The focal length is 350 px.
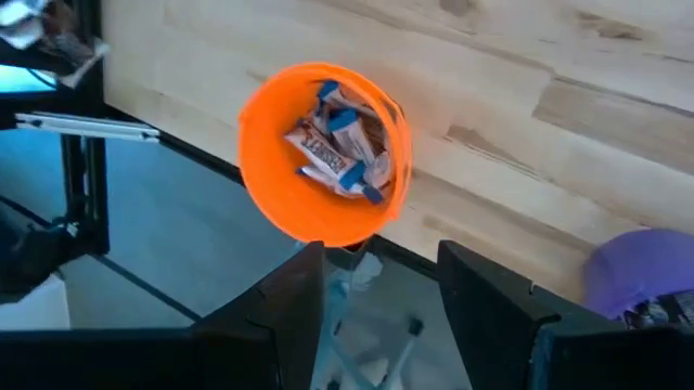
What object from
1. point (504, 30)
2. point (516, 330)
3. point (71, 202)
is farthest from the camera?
point (71, 202)

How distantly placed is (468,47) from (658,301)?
0.888 feet

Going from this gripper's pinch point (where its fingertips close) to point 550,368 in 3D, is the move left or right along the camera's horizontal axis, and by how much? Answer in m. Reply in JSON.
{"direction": "right", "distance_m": 0.021}

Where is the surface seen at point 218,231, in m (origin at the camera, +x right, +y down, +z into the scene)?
(-0.680, 0.181, 1.767)

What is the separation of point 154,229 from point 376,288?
1.314 m

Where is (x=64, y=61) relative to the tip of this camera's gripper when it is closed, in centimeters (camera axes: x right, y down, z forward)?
(-14.3, -8.0, 5.0)

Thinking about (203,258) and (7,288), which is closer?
(7,288)

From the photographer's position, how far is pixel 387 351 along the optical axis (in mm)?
1617

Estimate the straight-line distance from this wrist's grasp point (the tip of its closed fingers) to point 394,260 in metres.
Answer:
0.321

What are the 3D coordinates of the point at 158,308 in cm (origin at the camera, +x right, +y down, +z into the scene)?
(-123.4, 71.4, 221.1)

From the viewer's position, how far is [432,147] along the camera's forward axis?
0.362 metres

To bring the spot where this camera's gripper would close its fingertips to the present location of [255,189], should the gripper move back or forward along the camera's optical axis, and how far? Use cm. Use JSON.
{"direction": "forward", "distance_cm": 21.2}

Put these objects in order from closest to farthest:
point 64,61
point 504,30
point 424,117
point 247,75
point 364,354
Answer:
point 64,61 → point 504,30 → point 424,117 → point 247,75 → point 364,354

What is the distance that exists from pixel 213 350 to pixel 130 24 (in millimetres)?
558

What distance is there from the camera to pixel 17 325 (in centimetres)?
239.0

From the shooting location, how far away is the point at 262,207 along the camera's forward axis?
0.319 metres

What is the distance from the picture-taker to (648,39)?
0.271m

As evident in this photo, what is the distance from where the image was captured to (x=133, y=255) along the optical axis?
83.64 inches

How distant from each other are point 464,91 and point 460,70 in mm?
19

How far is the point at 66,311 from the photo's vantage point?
268.1 cm

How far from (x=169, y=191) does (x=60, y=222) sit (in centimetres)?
129.0

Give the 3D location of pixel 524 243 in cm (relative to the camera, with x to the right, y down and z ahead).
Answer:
(17.4, 4.9, 35.8)

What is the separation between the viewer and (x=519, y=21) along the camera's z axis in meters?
0.298

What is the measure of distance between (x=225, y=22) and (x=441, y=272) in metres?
0.415

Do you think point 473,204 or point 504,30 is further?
point 473,204

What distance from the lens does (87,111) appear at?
50.3 centimetres

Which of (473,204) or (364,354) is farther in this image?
(364,354)
